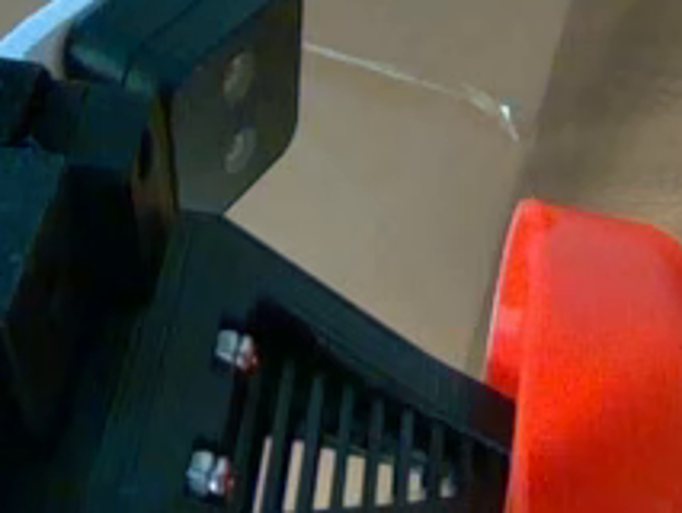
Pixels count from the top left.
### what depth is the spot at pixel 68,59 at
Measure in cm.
17.1 centimeters

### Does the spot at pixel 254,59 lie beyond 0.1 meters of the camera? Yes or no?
Yes

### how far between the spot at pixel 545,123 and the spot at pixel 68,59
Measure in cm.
72.4 centimeters

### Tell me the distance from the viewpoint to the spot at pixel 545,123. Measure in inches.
33.8 inches

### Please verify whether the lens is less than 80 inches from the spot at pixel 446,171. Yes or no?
Yes

